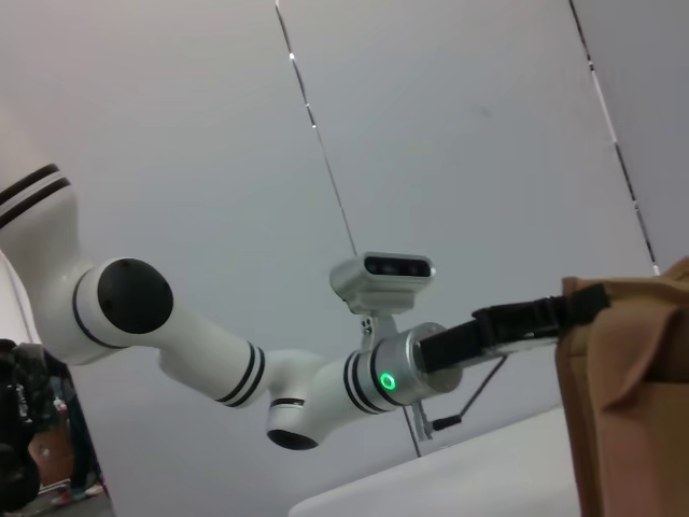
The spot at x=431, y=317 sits 90 cm from the camera.
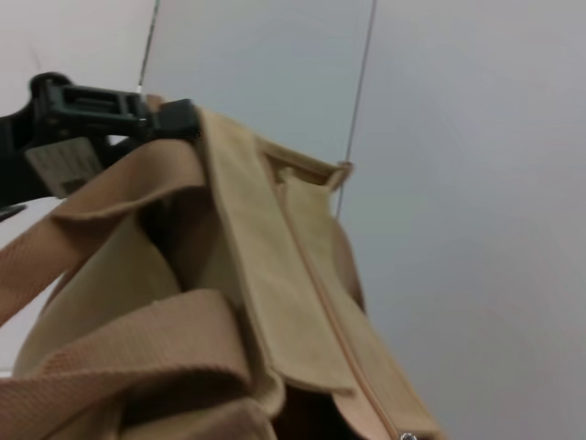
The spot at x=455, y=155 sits 60 cm from the camera.
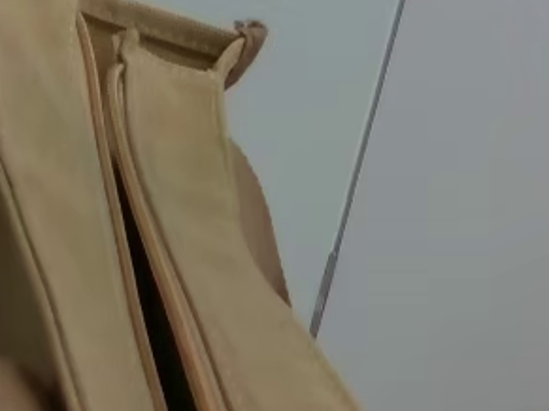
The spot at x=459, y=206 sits 58 cm from the camera.
